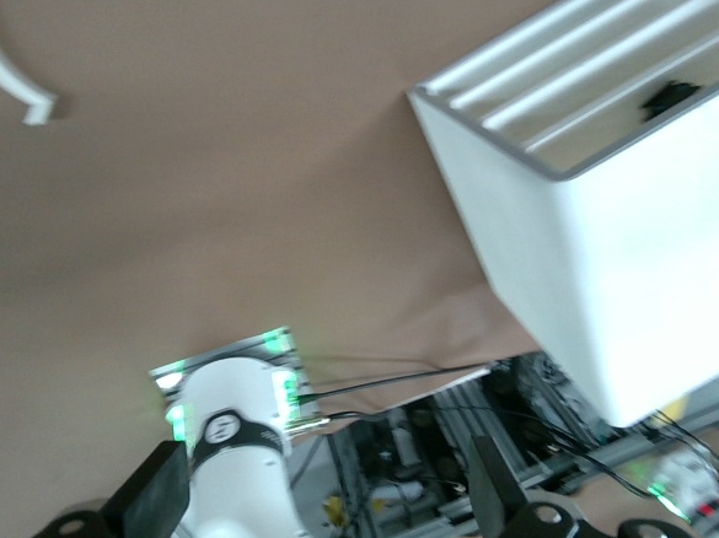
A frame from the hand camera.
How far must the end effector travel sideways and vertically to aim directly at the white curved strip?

11.2 inches left / 7.6 inches up

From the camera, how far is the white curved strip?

16.4 inches

